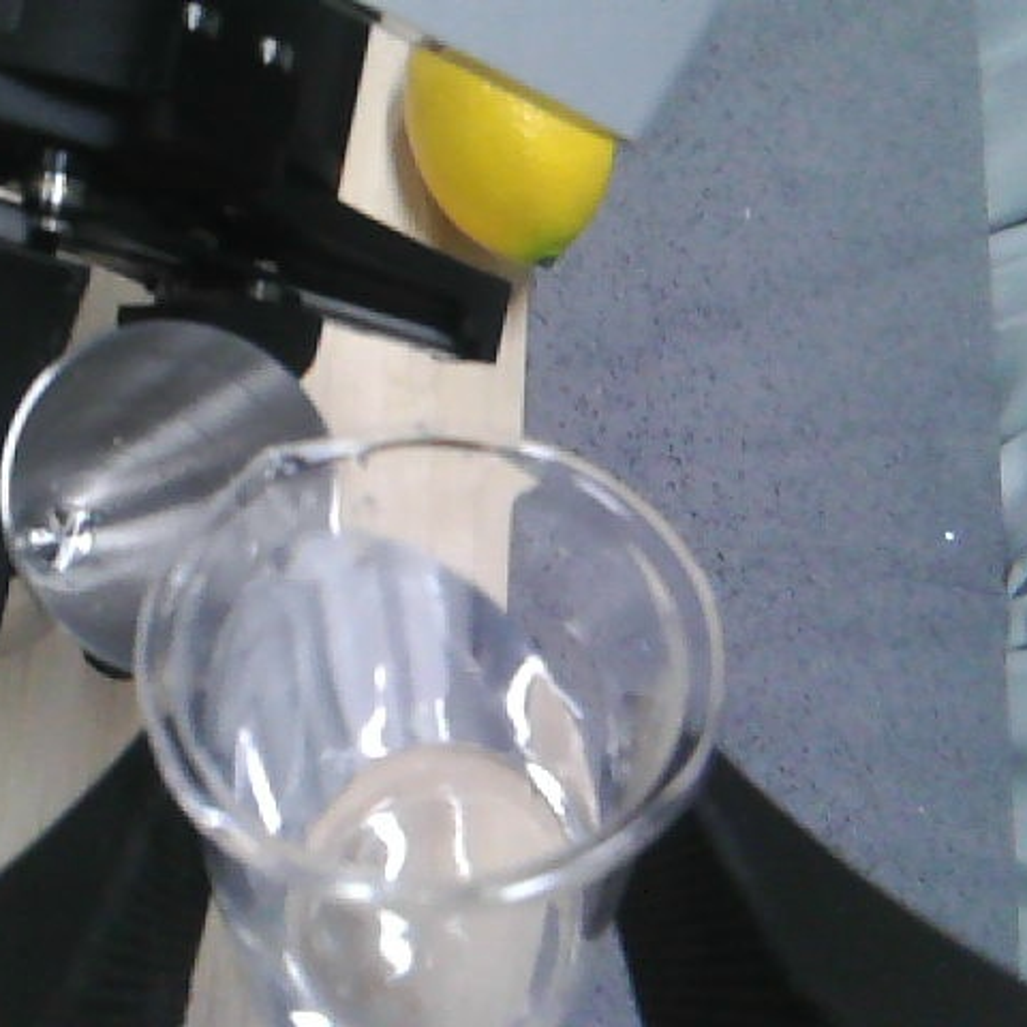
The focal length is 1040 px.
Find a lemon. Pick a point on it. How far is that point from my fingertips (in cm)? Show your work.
Where the fingertips would meet: at (435, 776), depth ~ 11.7 cm
Lemon: at (514, 165), depth ~ 31.2 cm
Forward = object depth - fingertip depth = 31.2 - 11.7 = 19.5 cm
Right of the fingertips ~ 2.5 cm
Down from the fingertips ~ -12.9 cm
Total distance = sqrt(forward**2 + right**2 + down**2) = sqrt(19.5**2 + 2.5**2 + (-12.9)**2) = 23.5 cm
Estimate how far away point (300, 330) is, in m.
0.19
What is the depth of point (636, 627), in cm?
11.5
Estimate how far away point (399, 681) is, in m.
0.11
